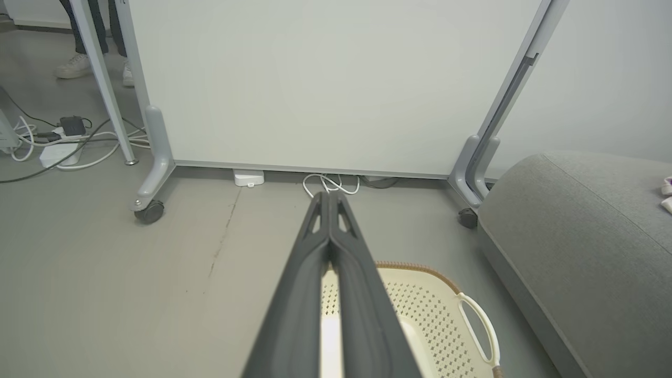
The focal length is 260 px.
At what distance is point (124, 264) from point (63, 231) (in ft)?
0.691

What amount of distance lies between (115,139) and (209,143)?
1.643ft

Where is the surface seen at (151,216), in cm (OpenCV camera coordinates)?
(-47.5, 8.9, 64.3)

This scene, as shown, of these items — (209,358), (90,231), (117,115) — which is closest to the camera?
(209,358)

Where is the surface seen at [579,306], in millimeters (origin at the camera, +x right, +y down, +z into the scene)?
(402, 207, 403)

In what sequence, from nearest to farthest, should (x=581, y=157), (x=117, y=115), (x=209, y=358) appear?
(x=209, y=358) → (x=581, y=157) → (x=117, y=115)

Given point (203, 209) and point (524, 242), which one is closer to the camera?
point (524, 242)

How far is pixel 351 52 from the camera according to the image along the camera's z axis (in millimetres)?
631

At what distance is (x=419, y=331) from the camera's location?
1.639ft

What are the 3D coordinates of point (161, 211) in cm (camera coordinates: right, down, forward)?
(-46.3, 7.8, 66.3)

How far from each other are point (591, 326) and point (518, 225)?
0.700 ft

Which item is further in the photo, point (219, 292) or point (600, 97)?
point (600, 97)

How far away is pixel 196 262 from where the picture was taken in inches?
22.91

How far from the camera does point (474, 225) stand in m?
0.807

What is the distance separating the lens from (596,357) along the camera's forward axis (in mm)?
366

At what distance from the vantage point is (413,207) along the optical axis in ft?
2.810

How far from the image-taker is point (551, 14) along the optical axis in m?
0.621

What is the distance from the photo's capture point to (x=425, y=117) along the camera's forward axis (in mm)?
761

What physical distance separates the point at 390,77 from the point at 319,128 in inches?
9.33

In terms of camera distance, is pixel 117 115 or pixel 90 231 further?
pixel 117 115

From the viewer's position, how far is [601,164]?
48.5cm

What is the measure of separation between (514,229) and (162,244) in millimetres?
814

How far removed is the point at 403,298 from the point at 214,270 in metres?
0.414
